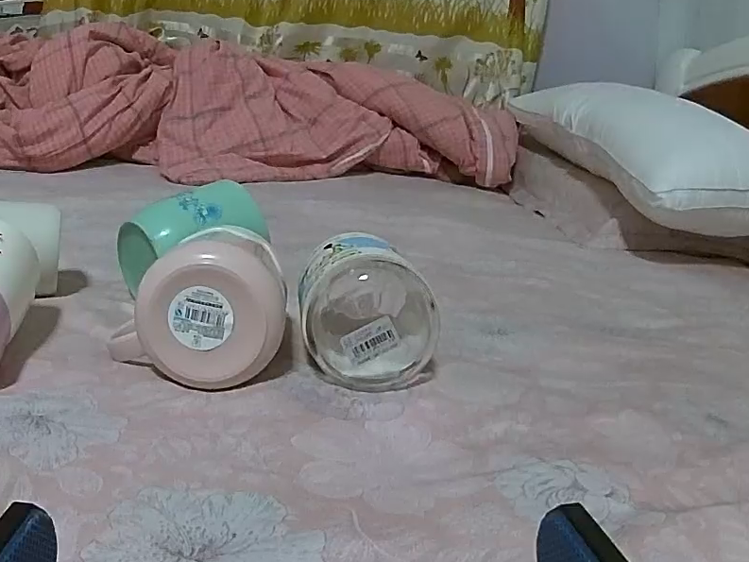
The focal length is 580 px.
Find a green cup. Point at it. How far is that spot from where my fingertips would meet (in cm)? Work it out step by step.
Where the fingertips would meet: pixel (303, 499), depth ~ 12.9 cm
Green cup: pixel (184, 213), depth ~ 39.7 cm
Forward = object depth - fingertip depth = 39.7 - 12.9 = 26.8 cm
Right of the fingertips ~ -8.1 cm
Down from the fingertips ~ -12.5 cm
Distance = sqrt(forward**2 + right**2 + down**2) = sqrt(26.8**2 + (-8.1)**2 + (-12.5)**2) = 30.7 cm
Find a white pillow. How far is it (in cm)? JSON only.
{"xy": [683, 162], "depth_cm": 65.1}
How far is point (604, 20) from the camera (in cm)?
115.1
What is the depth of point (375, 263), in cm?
32.6
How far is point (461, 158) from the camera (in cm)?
109.0
